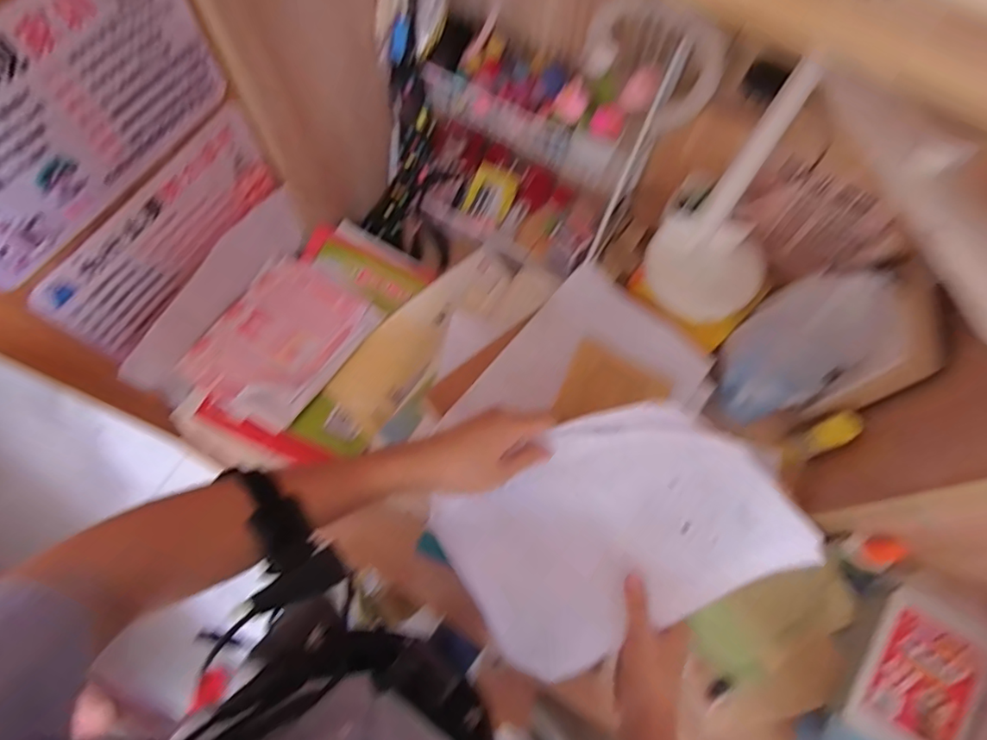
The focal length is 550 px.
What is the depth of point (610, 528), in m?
0.399
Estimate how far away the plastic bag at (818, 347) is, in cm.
59.8
